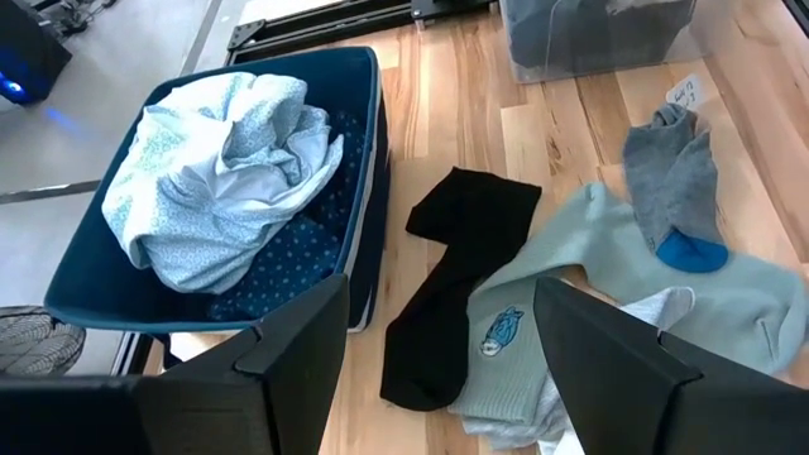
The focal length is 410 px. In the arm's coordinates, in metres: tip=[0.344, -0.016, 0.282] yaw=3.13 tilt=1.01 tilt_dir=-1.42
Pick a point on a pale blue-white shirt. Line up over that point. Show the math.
Pale blue-white shirt: at (228, 164)
Where the gripper would land: (507, 454)
Gap right in the picture ≈ -0.189 m
Gap up in the picture ≈ 0.197 m
Picture right, in the arm's axes = (cos(yaw), sin(yaw)) = (cos(3.13), sin(3.13)) = (-1.000, 0.012)
Picture up, in the arm's axes = (-sin(yaw), cos(yaw)) = (-0.012, -1.000)
Move = gap right × picture right + gap up × picture up = -0.189 × (-1.000, 0.012) + 0.197 × (-0.012, -1.000) = (0.187, -0.199) m
New position = tip + move = (0.344, -0.016) + (0.187, -0.199) = (0.531, -0.215) m
Distance to move = √(0.187² + (-0.199)²) = 0.273 m
Lined up already (within 0.02 m)? 0.273 ≥ 0.02, so no
